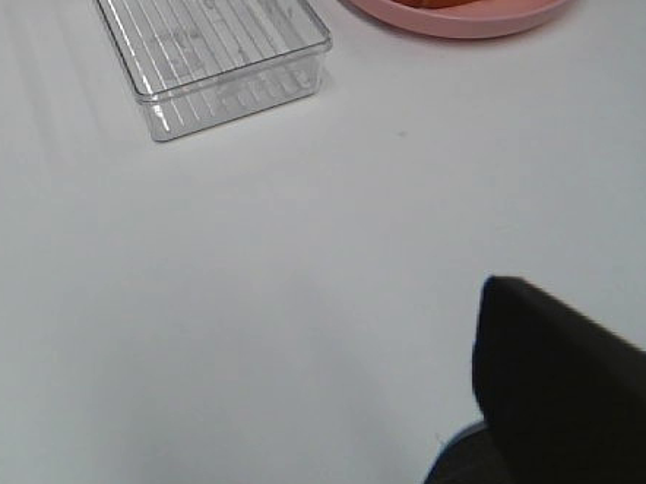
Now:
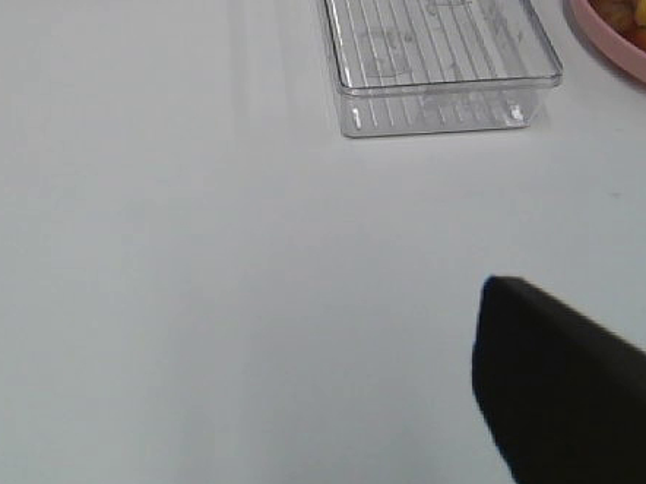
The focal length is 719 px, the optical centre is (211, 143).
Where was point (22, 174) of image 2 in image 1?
out of view
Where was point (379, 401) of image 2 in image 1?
[243, 384]
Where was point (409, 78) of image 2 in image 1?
[203, 72]
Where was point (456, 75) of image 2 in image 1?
[244, 59]
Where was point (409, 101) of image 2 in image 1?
[208, 94]
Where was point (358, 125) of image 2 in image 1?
[167, 128]
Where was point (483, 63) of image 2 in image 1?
[265, 43]
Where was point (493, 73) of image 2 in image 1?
[276, 50]
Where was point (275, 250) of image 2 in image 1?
[114, 271]
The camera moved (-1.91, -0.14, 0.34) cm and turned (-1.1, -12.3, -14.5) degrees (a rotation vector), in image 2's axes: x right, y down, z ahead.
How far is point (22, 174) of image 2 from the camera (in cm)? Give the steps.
In image 1: out of view, so can't triangulate
Depth by eye ≈ 46.2 cm
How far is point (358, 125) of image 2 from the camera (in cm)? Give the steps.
In image 1: (167, 128)
Lens distortion: small
Without the rotation = (167, 128) rotated by (1.1, 12.3, 14.5) degrees = (328, 123)
Parallax in x = 328 - 358 = -30 px
Pixels from centre = 328 - 211 = 117 px
Depth = (focal length × move right - pixels from centre × move ahead) / parallax = (719 × (-1.91) - 117 × 0.34) / (-30) = (-1373.29 - 39.78) / (-30) = -1413.07 / (-30) = 47.1 cm
